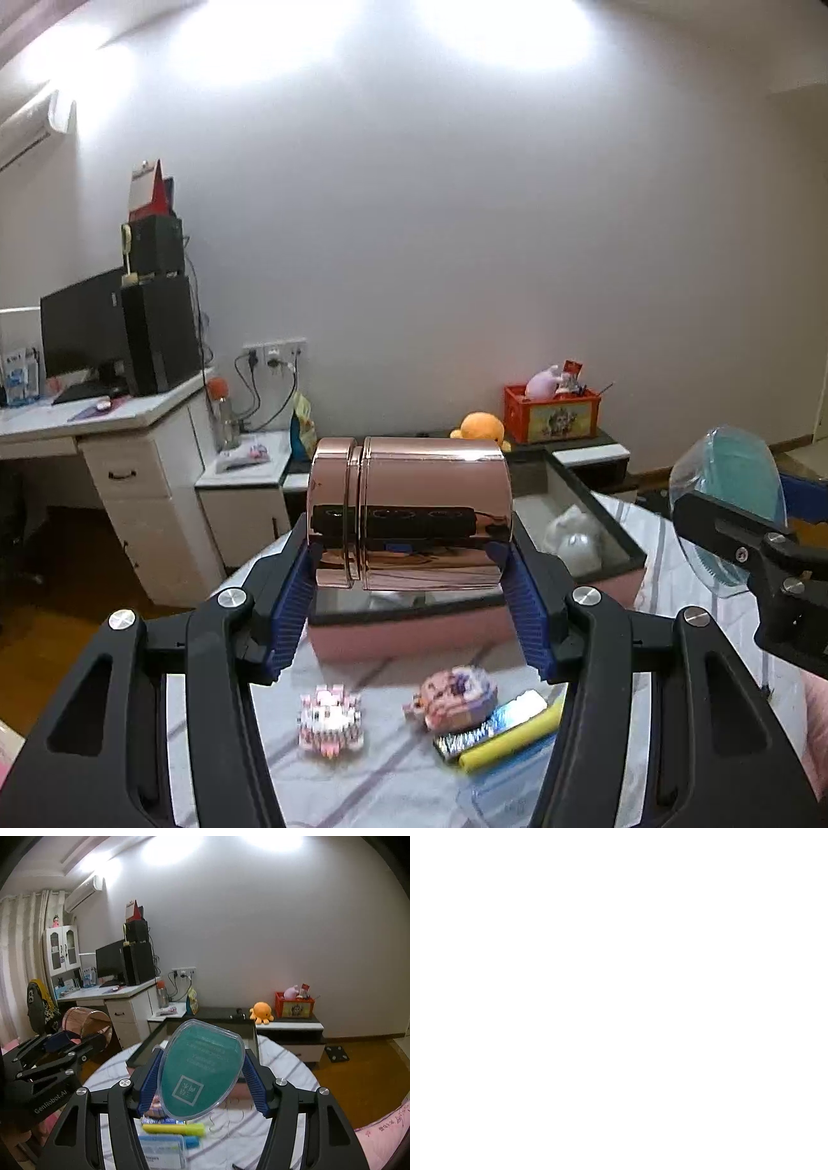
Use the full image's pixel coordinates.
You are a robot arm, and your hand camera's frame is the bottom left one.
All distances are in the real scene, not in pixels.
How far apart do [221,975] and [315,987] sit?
3.015 ft

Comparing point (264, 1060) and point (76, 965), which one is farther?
point (76, 965)

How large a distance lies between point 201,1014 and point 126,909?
1.219m

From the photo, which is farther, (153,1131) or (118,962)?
(118,962)

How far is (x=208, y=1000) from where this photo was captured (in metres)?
1.516

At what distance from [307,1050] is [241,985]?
0.804 meters

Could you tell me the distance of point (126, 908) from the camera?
1103mm

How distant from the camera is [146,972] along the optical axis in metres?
1.349

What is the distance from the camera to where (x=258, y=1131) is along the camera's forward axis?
7.42 inches

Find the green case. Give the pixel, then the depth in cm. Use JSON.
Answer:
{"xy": [201, 1067], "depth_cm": 9.6}

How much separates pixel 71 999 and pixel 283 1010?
2.122 metres

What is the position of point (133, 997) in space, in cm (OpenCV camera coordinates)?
(-52.7, -11.4, 113.4)

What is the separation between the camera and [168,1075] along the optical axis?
3.72 inches

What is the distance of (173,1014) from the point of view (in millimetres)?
1327

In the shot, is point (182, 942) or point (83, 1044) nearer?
point (83, 1044)

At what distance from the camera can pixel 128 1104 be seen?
61 mm

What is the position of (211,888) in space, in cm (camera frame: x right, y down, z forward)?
(8.3, -109.4, 108.4)

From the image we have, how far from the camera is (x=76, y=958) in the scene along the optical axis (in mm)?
1723
